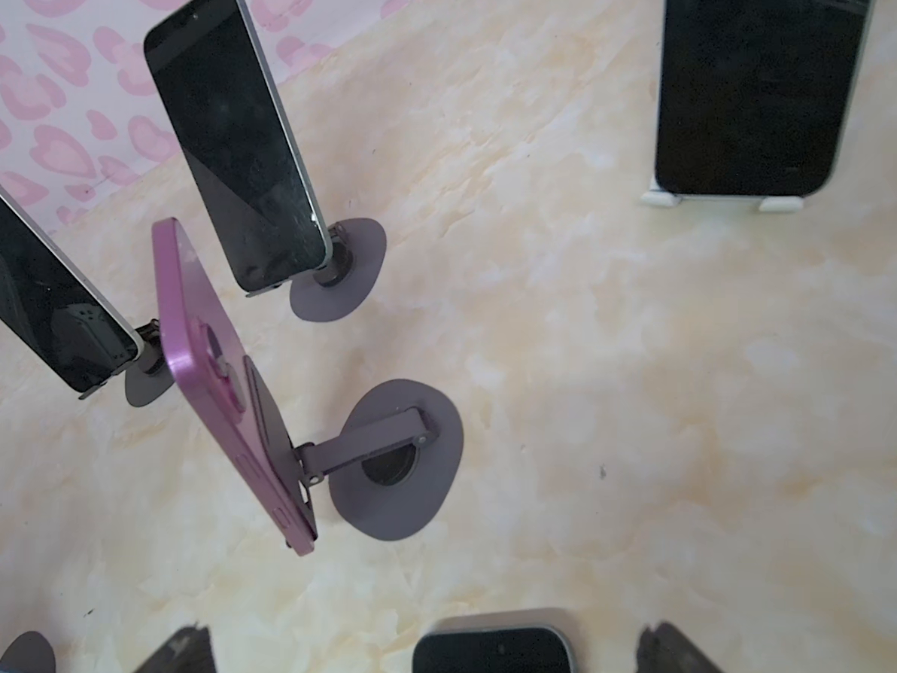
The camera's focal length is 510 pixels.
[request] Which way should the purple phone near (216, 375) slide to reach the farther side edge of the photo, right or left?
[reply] Right.
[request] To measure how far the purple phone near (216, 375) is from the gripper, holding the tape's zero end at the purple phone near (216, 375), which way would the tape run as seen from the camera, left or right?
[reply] Right.
